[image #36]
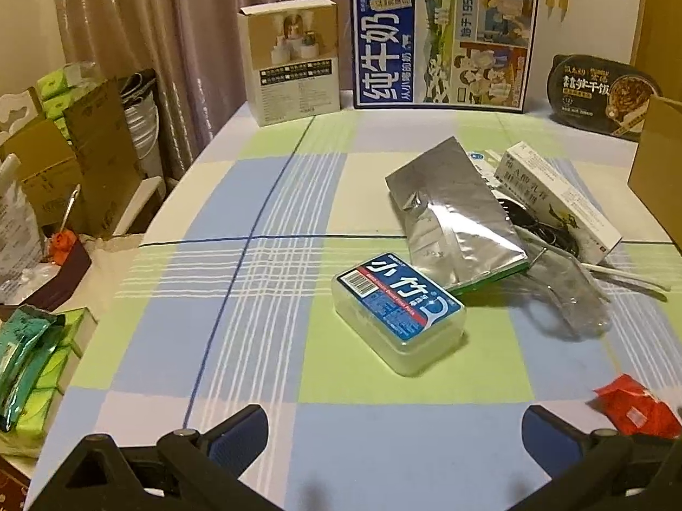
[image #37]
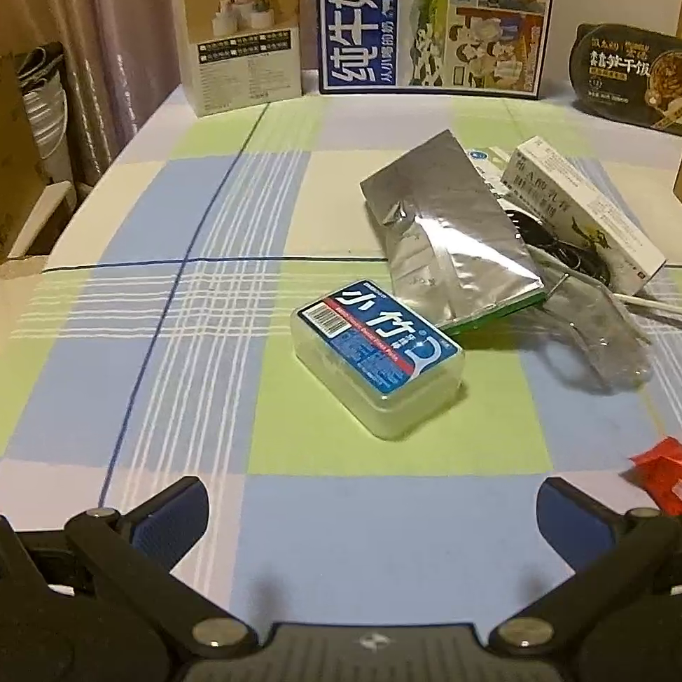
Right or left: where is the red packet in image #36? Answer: right
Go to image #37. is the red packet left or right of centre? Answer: right
